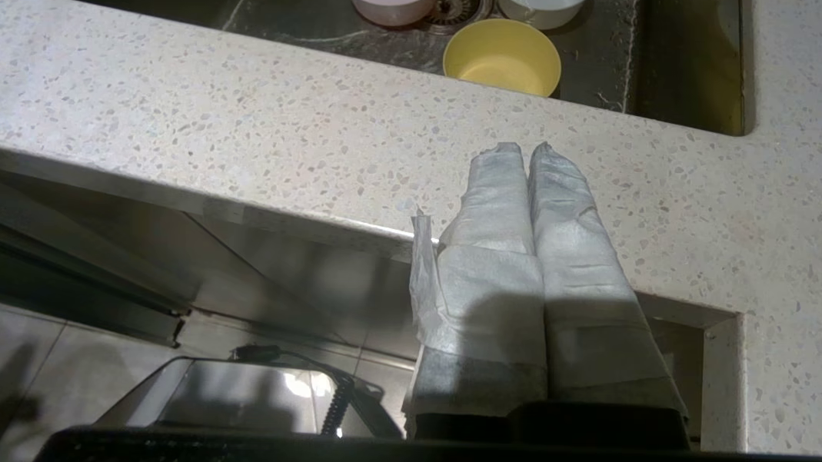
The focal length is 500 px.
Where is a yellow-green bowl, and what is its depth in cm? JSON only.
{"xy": [502, 55], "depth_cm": 55.9}
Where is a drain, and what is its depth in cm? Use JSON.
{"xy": [464, 1], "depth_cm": 61.7}
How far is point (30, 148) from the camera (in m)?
0.248
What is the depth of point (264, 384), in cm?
80.0
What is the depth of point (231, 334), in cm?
103.3
